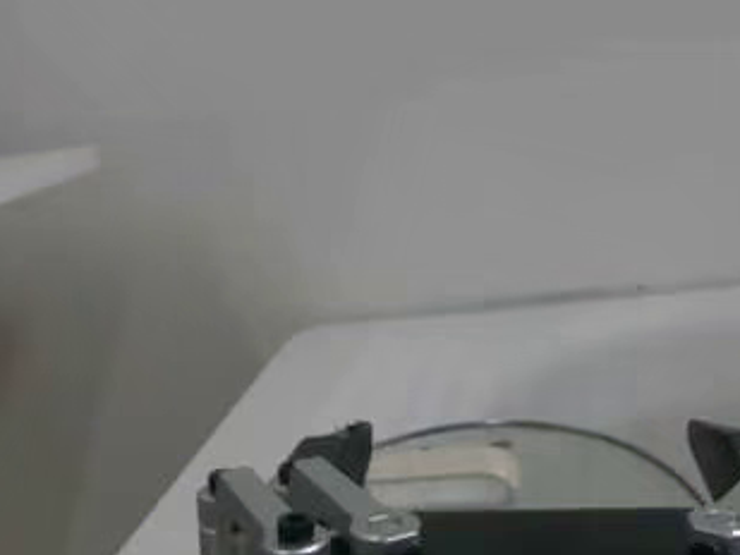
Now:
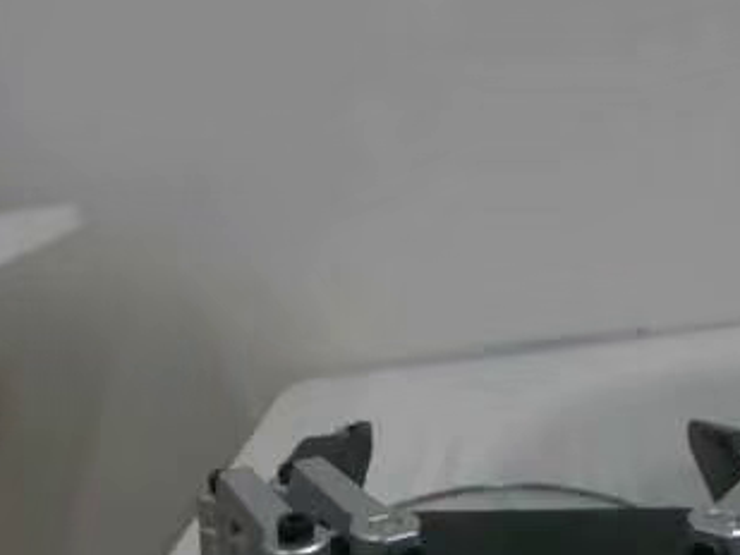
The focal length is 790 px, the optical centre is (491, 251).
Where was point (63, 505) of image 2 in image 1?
[75, 444]
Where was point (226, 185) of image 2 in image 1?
[239, 134]
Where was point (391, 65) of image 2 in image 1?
[403, 19]
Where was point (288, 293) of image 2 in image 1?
[297, 241]
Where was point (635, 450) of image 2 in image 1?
[628, 395]
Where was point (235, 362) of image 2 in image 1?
[244, 308]
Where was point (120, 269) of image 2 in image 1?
[135, 213]
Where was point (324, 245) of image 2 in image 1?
[333, 195]
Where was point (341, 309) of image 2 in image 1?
[348, 259]
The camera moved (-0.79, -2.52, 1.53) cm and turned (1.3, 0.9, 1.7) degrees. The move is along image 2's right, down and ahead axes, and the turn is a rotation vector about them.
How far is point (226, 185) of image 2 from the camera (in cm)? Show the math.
In image 1: (239, 134)
Lens distortion: small
Corrected for the turn = (239, 134) rotated by (-1.3, -0.9, -1.7) degrees = (223, 159)
Shift in y = 159 - 185 = -26 px
Pixels from centre = 159 - 251 = -92 px
Depth = (focal length · move down - pixels from centre · move ahead) / shift = (790 · (-2.52) - (-92) · 1.53) / (-26) = (-1990.8 - (-140.76)) / (-26) = -1850.04 / (-26) = 71.2 cm
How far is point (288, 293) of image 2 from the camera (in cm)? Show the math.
In image 1: (297, 241)
Lens distortion: small
Corrected for the turn = (297, 241) rotated by (-1.3, -0.9, -1.7) degrees = (284, 265)
Shift in y = 265 - 293 = -28 px
Pixels from centre = 265 - 251 = 14 px
Depth = (focal length · move down - pixels from centre · move ahead) / shift = (790 · (-2.52) - 14 · 1.53) / (-28) = (-1990.8 - 21.42) / (-28) = -2012.22 / (-28) = 71.9 cm
